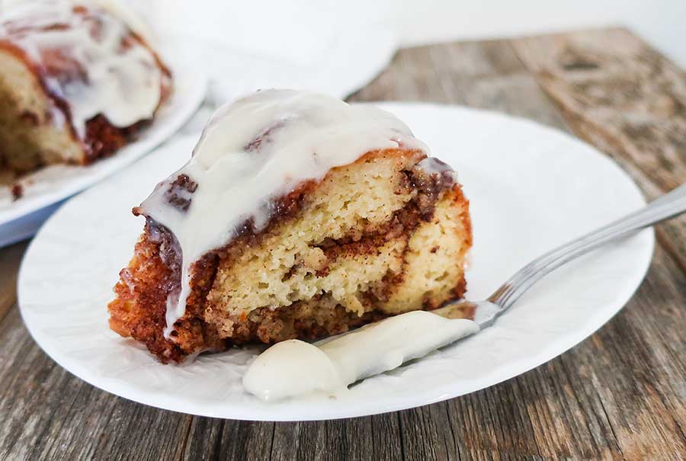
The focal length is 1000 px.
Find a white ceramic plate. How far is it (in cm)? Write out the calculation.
Location: (508, 236)
Edge pixels: (27, 323), (649, 232)
Size in the image = sqrt((649 - 27)^2 + (323 - 232)^2) = 629 px
Actual size ≈ 18.8 cm
Depth = focal length * actual size / size in the image = 1000 * 18.8 / 629 = 29.9 cm
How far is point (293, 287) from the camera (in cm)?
28.0
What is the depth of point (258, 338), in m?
0.280
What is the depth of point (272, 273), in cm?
27.5
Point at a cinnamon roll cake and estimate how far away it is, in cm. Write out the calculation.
Location: (292, 230)
Edge pixels: (115, 288), (456, 181)
Size in the image = sqrt((456 - 115)^2 + (288 - 181)^2) = 357 px
Actual size ≈ 9.8 cm
Depth = focal length * actual size / size in the image = 1000 * 9.8 / 357 = 27.5 cm
